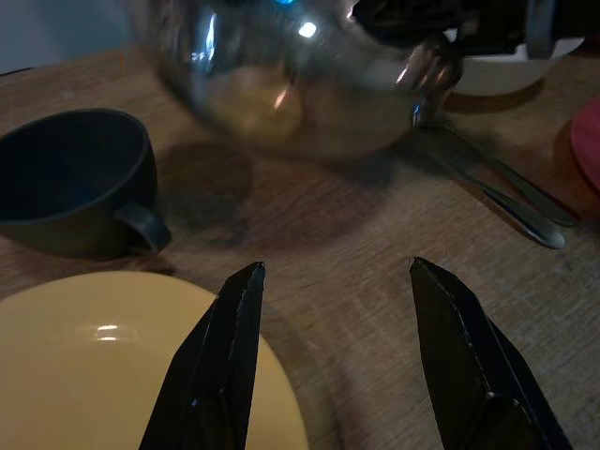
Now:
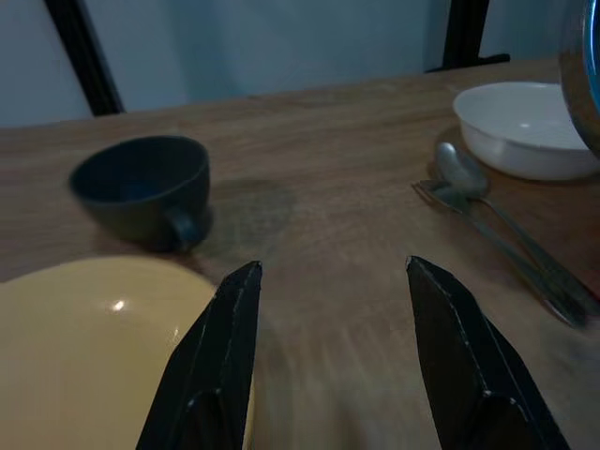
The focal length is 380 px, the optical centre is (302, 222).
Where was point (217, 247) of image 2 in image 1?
[181, 236]
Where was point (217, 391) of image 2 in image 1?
on the gripper
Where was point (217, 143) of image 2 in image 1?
[131, 106]
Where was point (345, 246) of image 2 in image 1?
[324, 203]
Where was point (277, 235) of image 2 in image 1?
[246, 206]
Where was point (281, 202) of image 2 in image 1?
[236, 166]
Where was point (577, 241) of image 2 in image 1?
[538, 153]
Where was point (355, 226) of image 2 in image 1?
[326, 178]
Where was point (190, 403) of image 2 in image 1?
on the gripper
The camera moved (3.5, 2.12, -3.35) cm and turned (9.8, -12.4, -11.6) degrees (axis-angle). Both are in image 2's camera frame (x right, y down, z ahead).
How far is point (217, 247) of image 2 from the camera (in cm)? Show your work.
Match in image 1: (181, 236)
Lens distortion: small
With the camera's turn undone = (181, 236) rotated by (-9.8, 12.4, 11.6) degrees = (259, 284)
Shift in x = 259 - 217 = 42 px
Pixels from centre = 259 - 302 = -43 px
Depth = (focal length · move right - pixels from centre · move ahead) / shift = (380 · 3.5 - (-43) · (-3.35)) / 42 = (1330 - 144.05) / 42 = 1185.95 / 42 = 28.2 cm
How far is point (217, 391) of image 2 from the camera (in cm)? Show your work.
Match in image 1: it moves with the camera, so can't triangulate
Depth ≈ 6.4 cm
